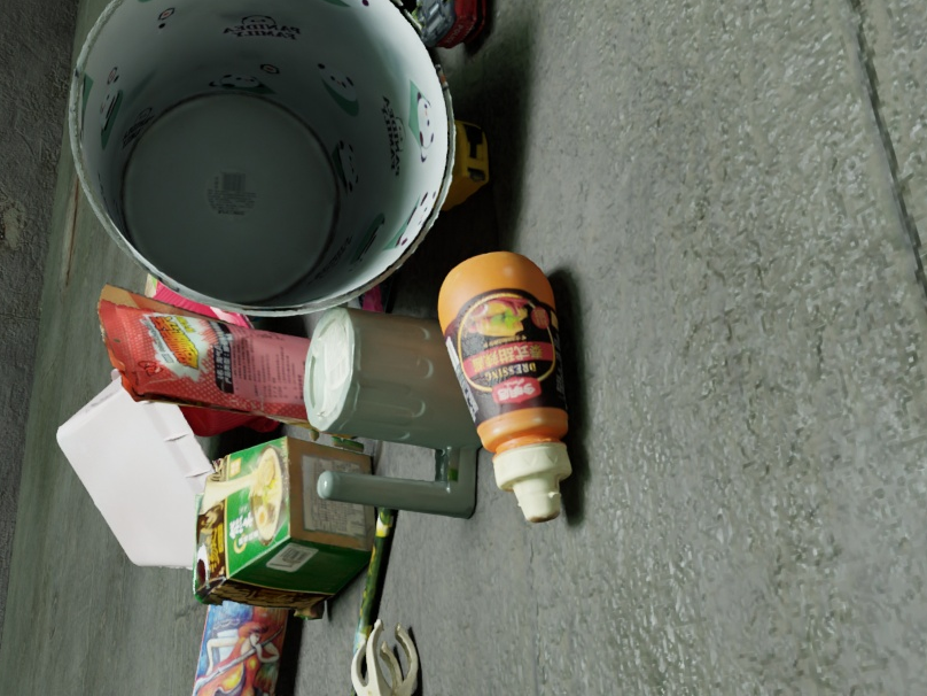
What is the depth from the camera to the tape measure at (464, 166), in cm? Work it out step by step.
Edges: (462, 121), (449, 210)
Real span across the view ≈ 6.2 cm
Span in the image = √((462 − 449)² + (210 − 121)²) = 90 px
Focal length ≈ 1050 px
Distance from the camera = focal length × real span / span in the image = 1050 × 6.2 / 90 = 72.3 cm
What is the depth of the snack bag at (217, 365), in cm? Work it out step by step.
Edges: (102, 334), (303, 389)
Real span across the view ≈ 15.9 cm
Span in the image = √((303 − 102)² + (389 − 334)²) = 208 px
Distance from the camera = focal length × real span / span in the image = 1050 × 15.9 / 208 = 80.3 cm
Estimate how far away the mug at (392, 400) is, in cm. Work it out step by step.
Edges: (392, 314), (392, 509)
Real span across the view ≈ 12.2 cm
Span in the image = 509 − 314 = 195 px
Distance from the camera = focal length × real span / span in the image = 1050 × 12.2 / 195 = 65.7 cm
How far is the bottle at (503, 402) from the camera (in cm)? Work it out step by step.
Edges: (474, 256), (559, 515)
Real span across the view ≈ 15.1 cm
Span in the image = √((559 − 474)² + (515 − 256)²) = 273 px
Distance from the camera = focal length × real span / span in the image = 1050 × 15.1 / 273 = 58.1 cm
